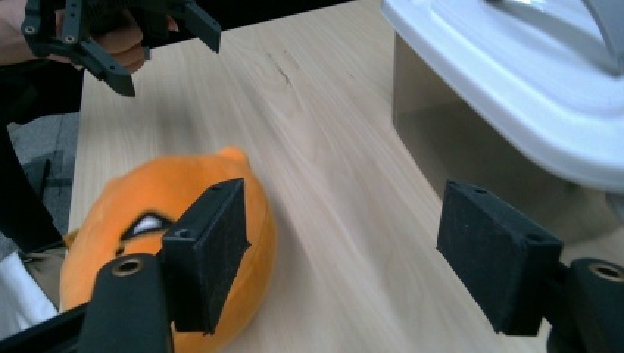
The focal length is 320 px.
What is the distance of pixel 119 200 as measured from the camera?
0.18 metres

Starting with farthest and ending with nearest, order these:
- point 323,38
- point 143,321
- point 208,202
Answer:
point 323,38
point 208,202
point 143,321

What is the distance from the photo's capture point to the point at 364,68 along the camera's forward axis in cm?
44.1

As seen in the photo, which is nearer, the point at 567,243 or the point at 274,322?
the point at 274,322

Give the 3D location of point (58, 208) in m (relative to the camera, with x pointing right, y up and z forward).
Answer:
(-0.928, -0.116, 1.161)

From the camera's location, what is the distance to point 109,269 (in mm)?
63

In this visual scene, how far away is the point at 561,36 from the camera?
0.21 m

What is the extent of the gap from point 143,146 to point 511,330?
379 millimetres

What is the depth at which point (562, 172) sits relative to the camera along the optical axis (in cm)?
14.5

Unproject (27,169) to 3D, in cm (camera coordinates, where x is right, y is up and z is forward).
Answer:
(-114.7, 2.6, 127.9)

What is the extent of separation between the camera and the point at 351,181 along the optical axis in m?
0.31

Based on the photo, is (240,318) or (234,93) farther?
(234,93)

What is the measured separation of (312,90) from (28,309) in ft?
1.25

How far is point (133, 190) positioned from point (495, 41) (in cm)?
24.6

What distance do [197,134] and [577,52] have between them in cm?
34.3

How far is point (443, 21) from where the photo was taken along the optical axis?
0.23 m

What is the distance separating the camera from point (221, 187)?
92mm
